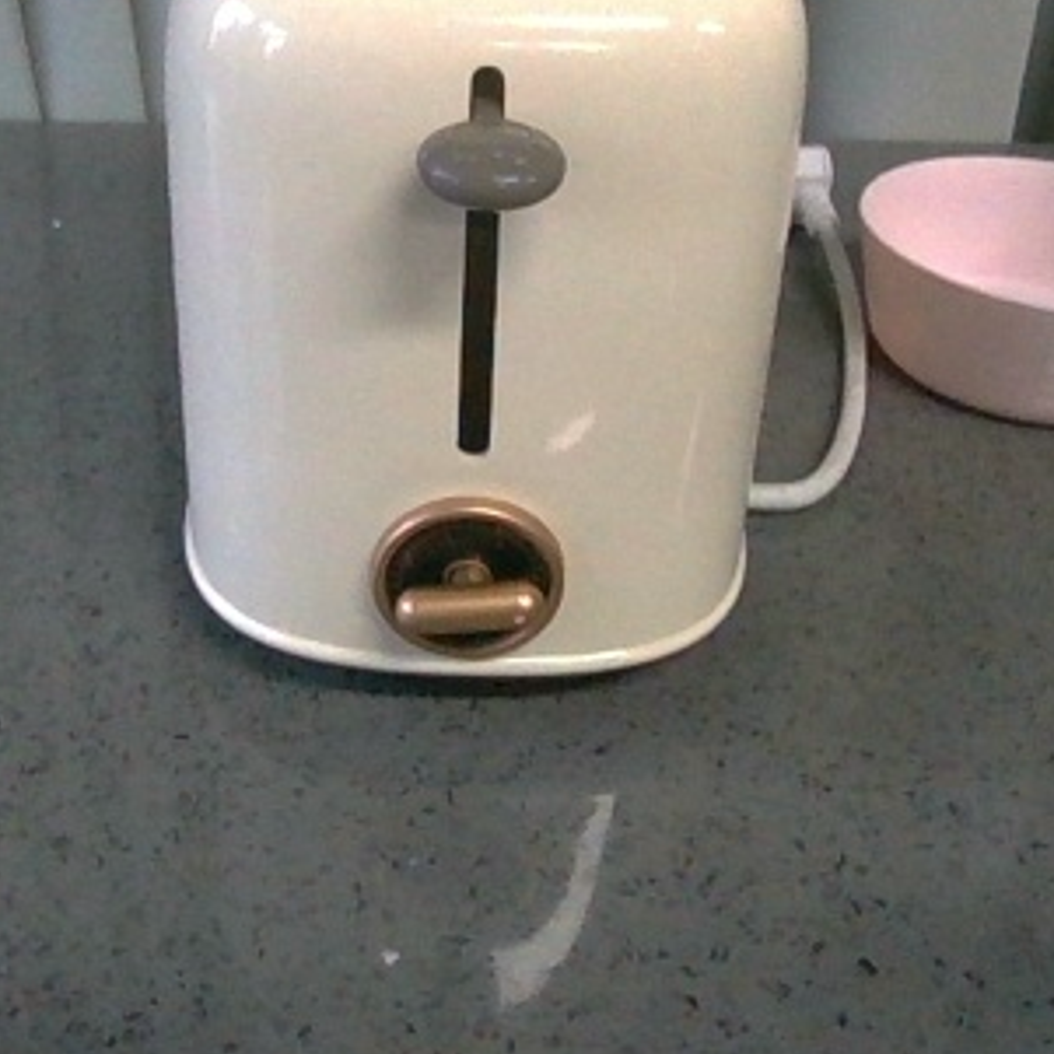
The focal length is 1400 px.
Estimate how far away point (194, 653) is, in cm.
32.3
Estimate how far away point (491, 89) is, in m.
0.238
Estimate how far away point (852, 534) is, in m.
0.364
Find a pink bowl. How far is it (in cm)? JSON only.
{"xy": [989, 302], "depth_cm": 39.0}
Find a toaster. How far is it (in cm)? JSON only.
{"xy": [484, 145], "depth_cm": 22.4}
